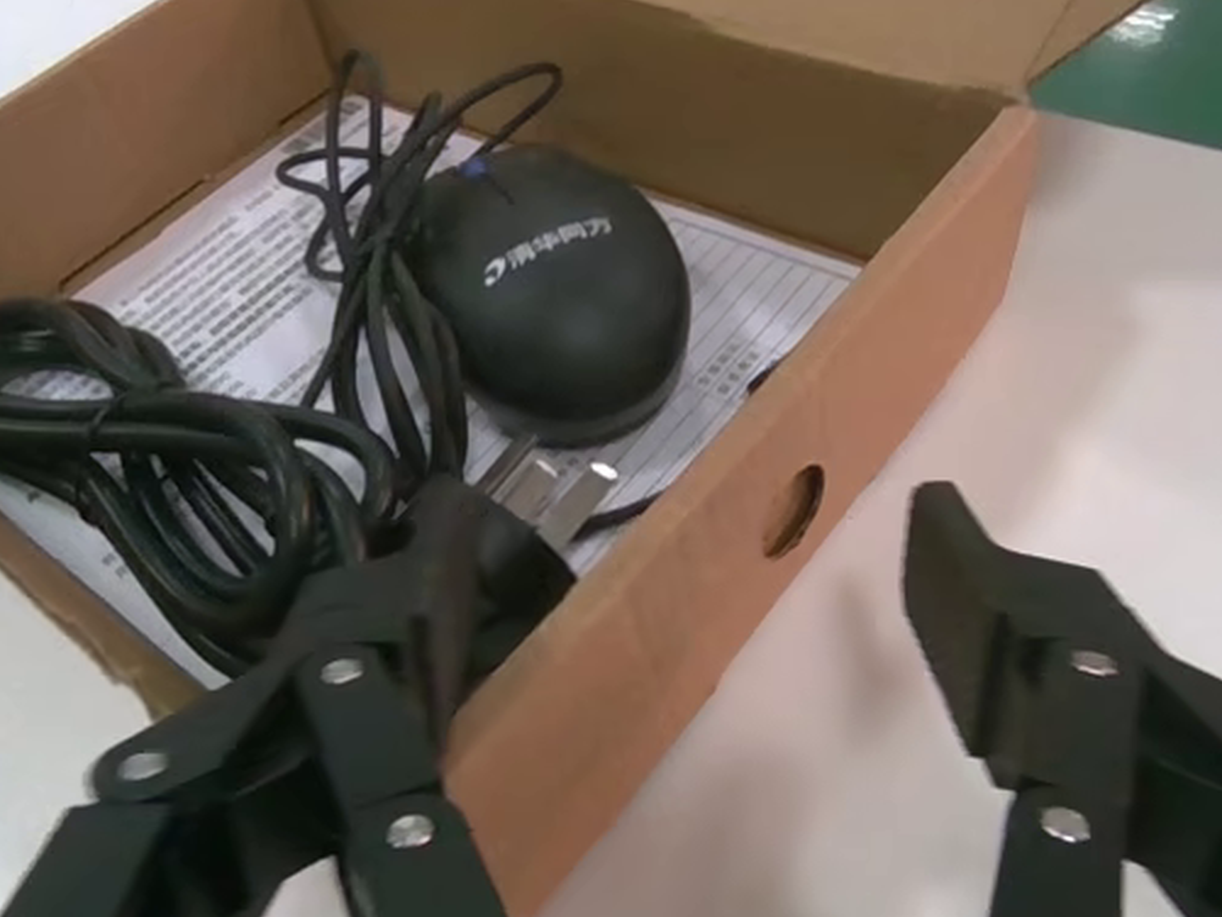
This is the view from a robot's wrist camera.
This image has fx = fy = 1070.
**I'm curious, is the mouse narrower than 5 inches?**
yes

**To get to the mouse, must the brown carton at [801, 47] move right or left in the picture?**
left

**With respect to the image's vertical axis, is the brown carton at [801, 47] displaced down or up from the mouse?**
up

